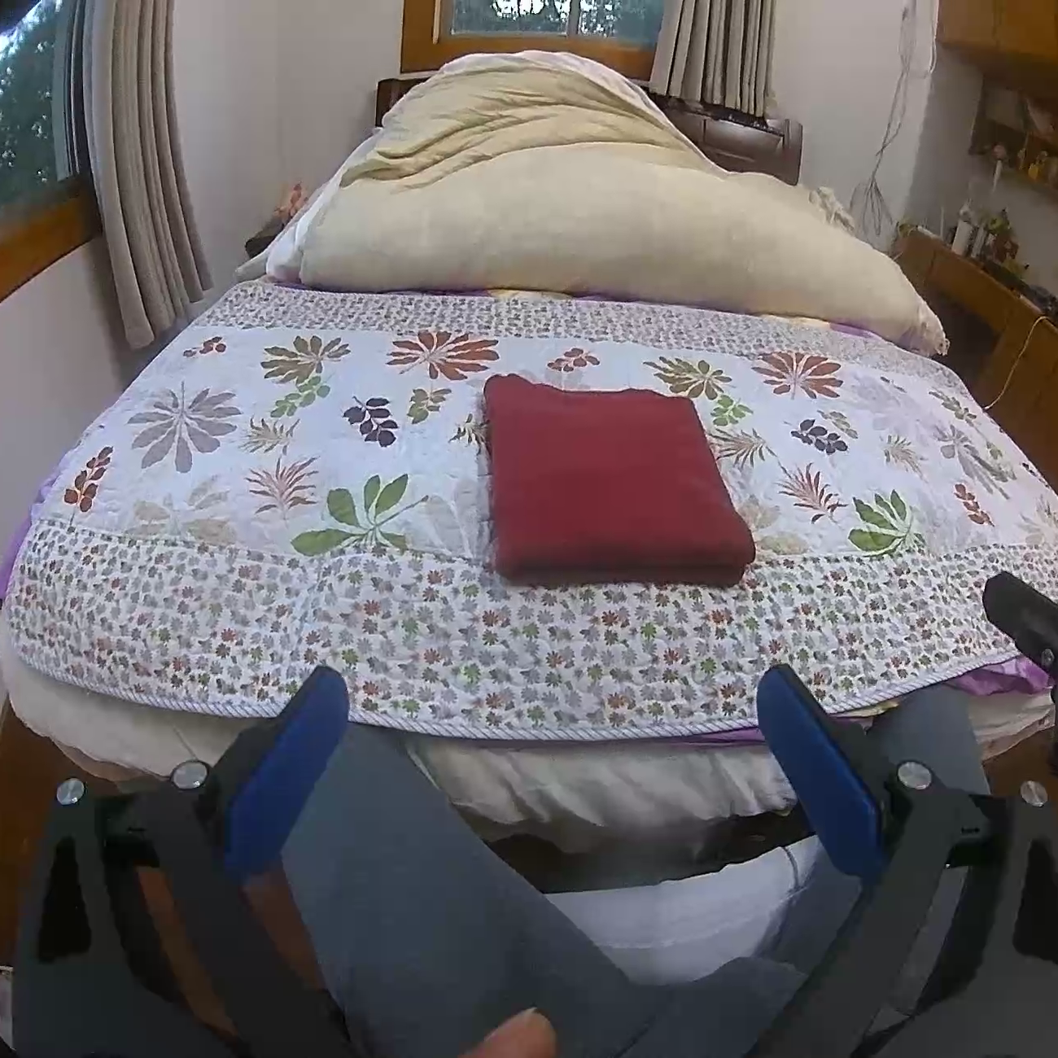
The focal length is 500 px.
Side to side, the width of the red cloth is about 22.4cm.
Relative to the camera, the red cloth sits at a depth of 45.1cm.
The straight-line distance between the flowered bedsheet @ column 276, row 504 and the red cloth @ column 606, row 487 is 31.9cm.
